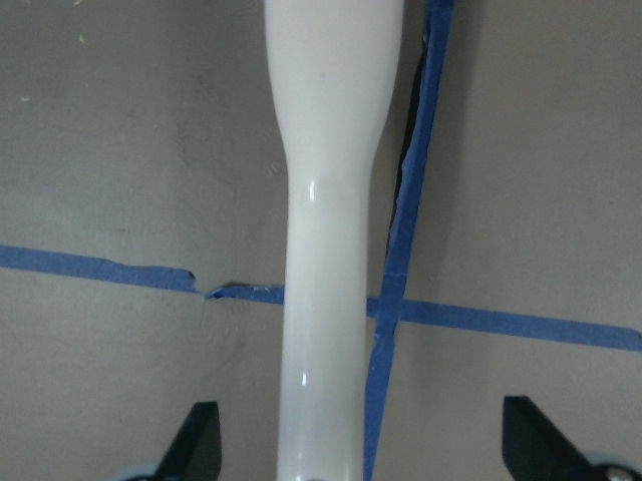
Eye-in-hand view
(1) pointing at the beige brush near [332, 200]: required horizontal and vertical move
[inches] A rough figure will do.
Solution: 0 inches to the left, 3 inches up
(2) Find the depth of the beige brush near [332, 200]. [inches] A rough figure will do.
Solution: approx. 5 inches
